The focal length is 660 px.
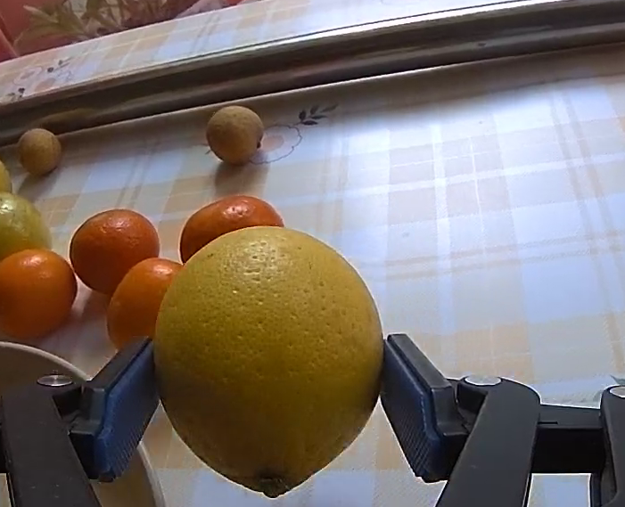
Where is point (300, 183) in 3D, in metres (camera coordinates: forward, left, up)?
(0.295, 0.005, 0.031)

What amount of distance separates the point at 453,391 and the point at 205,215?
0.511 ft

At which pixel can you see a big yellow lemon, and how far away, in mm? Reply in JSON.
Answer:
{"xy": [269, 355], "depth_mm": 118}

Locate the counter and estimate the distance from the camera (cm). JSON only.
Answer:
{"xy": [613, 249], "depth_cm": 22.3}

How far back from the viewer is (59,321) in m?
0.260

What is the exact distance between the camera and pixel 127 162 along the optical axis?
1.133 feet

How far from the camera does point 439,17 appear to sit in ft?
1.023

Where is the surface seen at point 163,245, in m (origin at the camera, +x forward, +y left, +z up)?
(0.290, 0.066, 0.003)

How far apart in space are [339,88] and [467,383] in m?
0.261

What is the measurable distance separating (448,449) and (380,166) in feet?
0.669

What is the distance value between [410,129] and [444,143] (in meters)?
0.021

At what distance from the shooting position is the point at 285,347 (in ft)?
0.388

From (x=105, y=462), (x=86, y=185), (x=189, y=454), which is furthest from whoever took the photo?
(x=86, y=185)

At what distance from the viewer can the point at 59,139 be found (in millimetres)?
384

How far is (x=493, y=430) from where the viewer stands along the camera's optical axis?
8.6 centimetres

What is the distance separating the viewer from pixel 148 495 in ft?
0.564

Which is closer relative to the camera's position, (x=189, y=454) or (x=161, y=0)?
(x=189, y=454)

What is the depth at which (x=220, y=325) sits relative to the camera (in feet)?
0.393

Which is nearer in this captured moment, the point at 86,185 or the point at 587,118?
the point at 587,118
